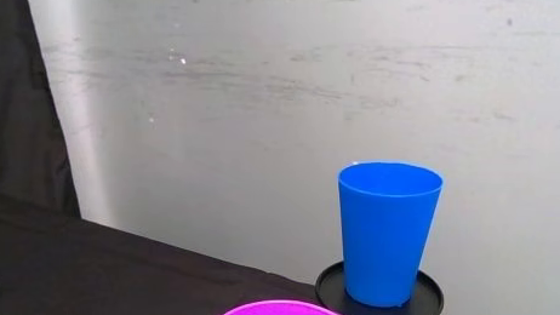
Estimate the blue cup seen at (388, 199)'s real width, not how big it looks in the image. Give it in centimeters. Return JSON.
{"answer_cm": 5.1}
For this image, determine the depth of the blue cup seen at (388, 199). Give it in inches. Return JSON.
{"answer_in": 10.6}
